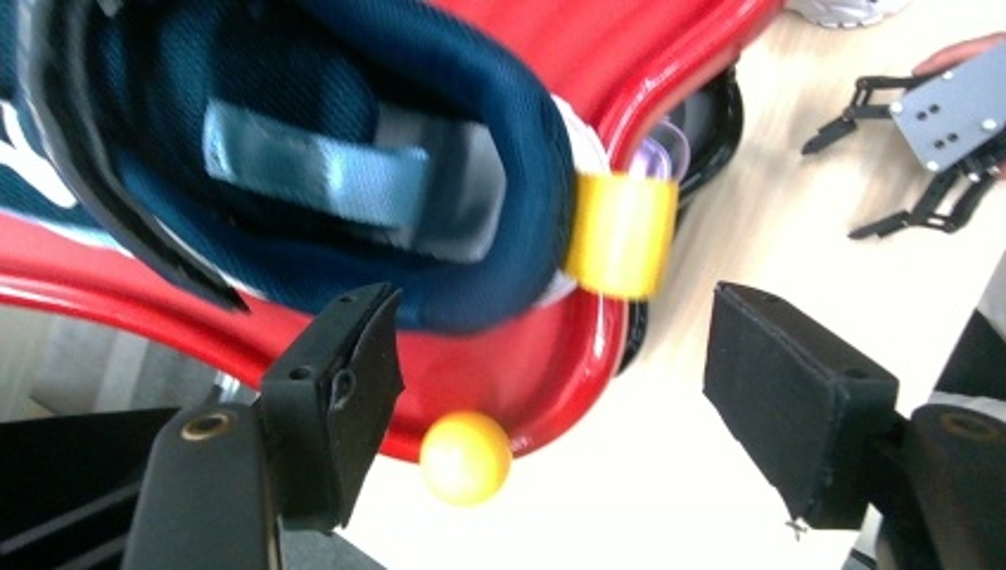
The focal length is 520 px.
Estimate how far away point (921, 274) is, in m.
0.424
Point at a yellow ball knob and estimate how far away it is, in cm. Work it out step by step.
Position in the image: (466, 457)
Edge pixels: (466, 412), (466, 507)
Size in the image = 507 − 412 = 95 px
Physical size ≈ 3.0 cm
Distance = focal length × physical size / size in the image = 520 × 3.0 / 95 = 16.4 cm
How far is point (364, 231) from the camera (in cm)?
14.6
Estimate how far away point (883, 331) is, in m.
0.430
